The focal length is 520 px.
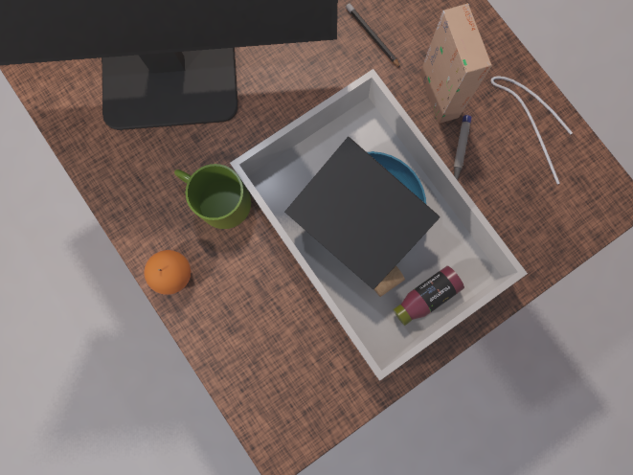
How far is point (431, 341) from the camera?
28.35 inches

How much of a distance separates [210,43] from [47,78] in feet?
1.026

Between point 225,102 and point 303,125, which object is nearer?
point 303,125

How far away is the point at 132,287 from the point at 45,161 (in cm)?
48.7

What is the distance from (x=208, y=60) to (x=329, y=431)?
62.3cm

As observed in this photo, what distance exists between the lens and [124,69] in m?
0.865

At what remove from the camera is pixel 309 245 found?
32.22 inches

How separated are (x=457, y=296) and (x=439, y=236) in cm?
9.9

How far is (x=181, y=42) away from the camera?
758 millimetres

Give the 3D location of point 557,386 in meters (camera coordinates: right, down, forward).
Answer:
(0.702, 0.433, 1.481)

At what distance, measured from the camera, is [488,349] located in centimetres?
150.2

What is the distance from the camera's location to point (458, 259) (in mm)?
809

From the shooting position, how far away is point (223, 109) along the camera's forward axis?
0.850m

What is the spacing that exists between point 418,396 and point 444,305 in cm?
78.2

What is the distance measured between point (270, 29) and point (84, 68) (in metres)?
0.350

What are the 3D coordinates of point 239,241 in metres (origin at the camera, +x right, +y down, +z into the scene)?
(-0.121, 0.007, 0.825)

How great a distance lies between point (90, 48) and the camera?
75.7 centimetres

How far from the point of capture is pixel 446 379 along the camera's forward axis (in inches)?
58.76

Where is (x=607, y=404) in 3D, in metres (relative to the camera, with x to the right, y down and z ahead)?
(0.843, 0.484, 1.469)
